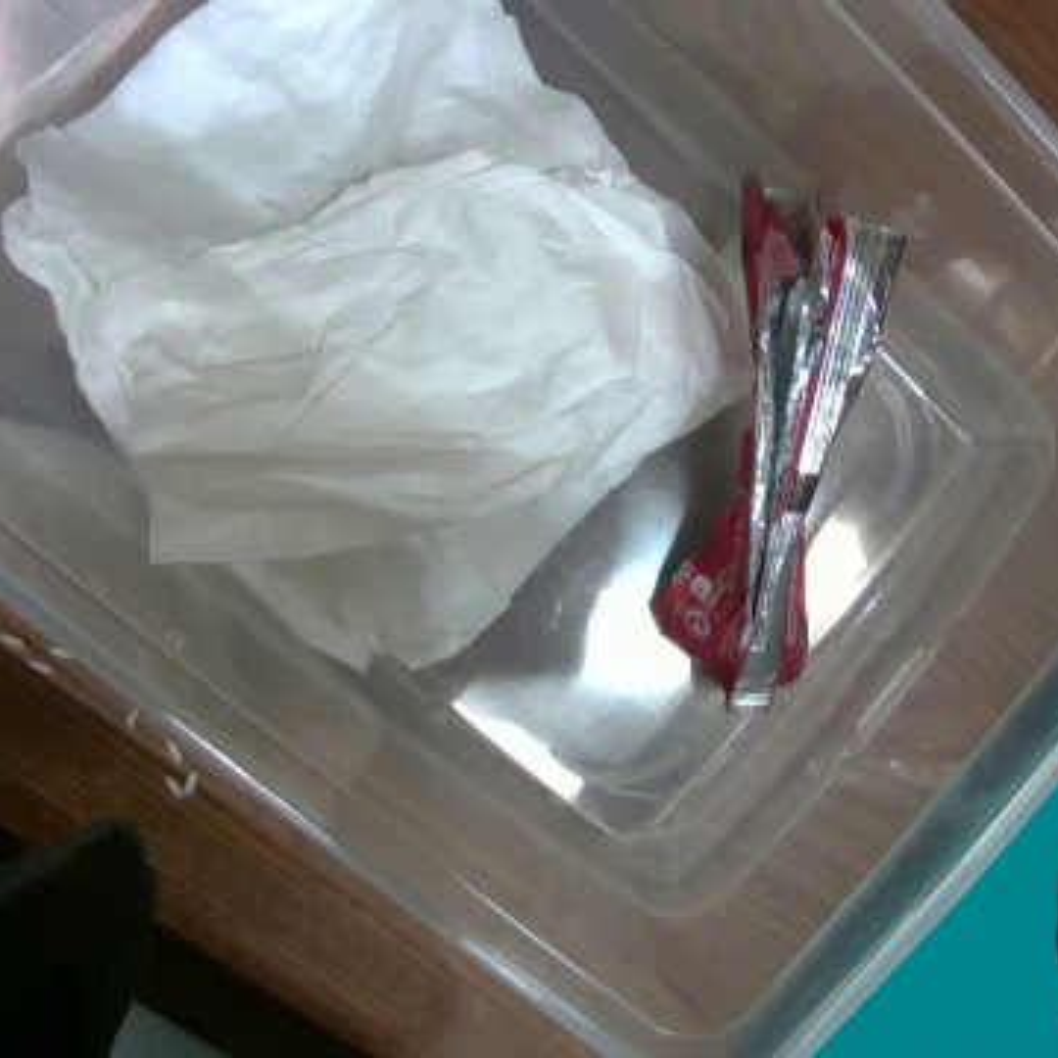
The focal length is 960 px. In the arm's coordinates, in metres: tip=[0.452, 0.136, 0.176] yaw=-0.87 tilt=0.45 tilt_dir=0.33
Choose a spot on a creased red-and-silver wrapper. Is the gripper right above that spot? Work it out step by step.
Creased red-and-silver wrapper: at (821, 254)
Going straight down, the gripper lands at: (503, 629)
Offset right in the image ~ 0.060 m
Offset up in the image ~ 0.088 m
Image right, in the arm's axes = (cos(yaw), sin(yaw)) = (cos(-0.87), sin(-0.87)) = (0.645, -0.764)
Image up, in the arm's axes = (-sin(yaw), cos(yaw)) = (0.764, 0.645)
Move = offset right * image right + offset up * image up = 0.060 * (0.645, -0.764) + 0.088 * (0.764, 0.645) = (0.106, 0.011) m
Goal = tip + move = (0.452, 0.136) + (0.106, 0.011) = (0.558, 0.147) m
Distance to move = sqrt(0.106**2 + 0.011**2) = 0.107 m
Lined up (within 0.02 m)? 0.107 >= 0.02, so no
